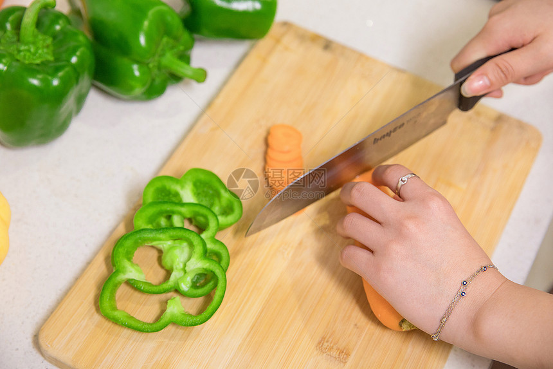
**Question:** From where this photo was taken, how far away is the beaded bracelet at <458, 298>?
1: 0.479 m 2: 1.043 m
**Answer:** 1

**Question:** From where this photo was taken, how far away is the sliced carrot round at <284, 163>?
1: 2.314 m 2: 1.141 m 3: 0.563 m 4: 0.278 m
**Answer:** 3

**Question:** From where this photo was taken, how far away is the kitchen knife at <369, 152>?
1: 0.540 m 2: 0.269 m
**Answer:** 1

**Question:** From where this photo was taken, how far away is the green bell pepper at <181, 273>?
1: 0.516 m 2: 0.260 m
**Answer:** 1

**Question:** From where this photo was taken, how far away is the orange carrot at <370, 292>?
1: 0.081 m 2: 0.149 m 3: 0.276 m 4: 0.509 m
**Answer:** 4

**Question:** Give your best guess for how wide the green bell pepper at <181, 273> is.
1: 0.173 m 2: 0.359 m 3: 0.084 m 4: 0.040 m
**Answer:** 3

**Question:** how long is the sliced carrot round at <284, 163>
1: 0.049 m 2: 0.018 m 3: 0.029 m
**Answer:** 3

